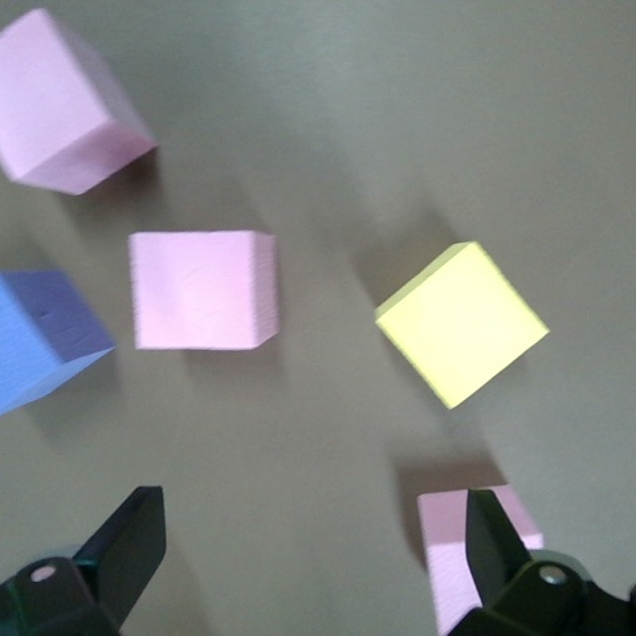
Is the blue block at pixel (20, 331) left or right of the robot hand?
Left.
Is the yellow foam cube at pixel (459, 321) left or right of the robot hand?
Right.
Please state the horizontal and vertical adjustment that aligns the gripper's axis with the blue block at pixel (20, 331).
Left: 6.4 in / up: 1.9 in.
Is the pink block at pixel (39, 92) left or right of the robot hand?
Left.
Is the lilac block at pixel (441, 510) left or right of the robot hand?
Right.
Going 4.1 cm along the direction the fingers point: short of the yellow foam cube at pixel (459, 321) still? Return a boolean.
True
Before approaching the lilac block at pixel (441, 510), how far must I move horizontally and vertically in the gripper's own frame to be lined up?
Right: 2.6 in / down: 2.5 in.
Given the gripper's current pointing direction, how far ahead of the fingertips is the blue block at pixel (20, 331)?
4.3 in.
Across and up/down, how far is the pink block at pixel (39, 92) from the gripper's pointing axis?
Left: 5.7 in / up: 6.7 in.
